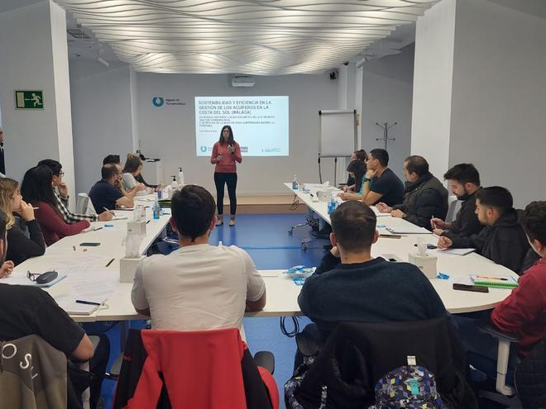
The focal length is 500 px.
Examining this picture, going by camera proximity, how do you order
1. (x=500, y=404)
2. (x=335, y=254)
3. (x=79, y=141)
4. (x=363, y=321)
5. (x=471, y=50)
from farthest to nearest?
(x=79, y=141)
(x=471, y=50)
(x=500, y=404)
(x=335, y=254)
(x=363, y=321)

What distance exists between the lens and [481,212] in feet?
10.7

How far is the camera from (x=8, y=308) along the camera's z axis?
5.00 ft

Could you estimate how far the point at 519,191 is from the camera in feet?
18.6

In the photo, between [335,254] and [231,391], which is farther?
[335,254]

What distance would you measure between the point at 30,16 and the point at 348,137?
6864mm

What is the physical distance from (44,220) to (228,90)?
321 inches

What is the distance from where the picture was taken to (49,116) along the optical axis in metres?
5.34

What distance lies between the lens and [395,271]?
1.85 meters

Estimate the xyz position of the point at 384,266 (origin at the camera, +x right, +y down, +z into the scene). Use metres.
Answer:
(0.41, 0.23, 1.87)

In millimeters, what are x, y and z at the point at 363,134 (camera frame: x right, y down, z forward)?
(1839, -1434, 10367)

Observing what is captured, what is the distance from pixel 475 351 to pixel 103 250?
2.37 metres

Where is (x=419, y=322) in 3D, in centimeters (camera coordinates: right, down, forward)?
(49, 40, 172)

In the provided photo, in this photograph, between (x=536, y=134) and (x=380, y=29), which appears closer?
(x=536, y=134)

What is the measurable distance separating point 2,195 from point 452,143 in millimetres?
4478

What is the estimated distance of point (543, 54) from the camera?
18.1 ft

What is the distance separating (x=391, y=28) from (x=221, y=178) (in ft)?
11.8

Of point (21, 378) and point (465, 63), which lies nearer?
point (21, 378)

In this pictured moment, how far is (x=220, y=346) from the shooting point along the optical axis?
1635 mm

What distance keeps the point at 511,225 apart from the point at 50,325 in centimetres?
269

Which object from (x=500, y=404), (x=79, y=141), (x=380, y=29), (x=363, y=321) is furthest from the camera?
(x=79, y=141)

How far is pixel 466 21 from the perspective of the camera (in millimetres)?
5457

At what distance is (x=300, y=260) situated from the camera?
6053 mm
